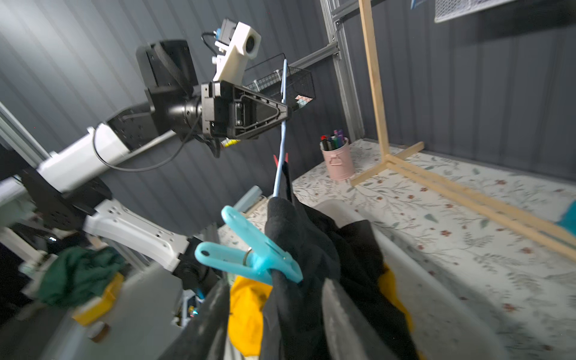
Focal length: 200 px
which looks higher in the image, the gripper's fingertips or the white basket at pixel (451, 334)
The gripper's fingertips.

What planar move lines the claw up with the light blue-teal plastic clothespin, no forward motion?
0.4 centimeters left, 0.5 centimeters up.

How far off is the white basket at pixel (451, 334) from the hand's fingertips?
30.3 centimeters.

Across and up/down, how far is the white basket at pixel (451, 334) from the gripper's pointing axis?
21.7 centimeters right, 19.4 centimeters down.

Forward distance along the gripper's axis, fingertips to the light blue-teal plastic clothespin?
1.3 centimeters.

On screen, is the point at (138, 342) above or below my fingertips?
Below.

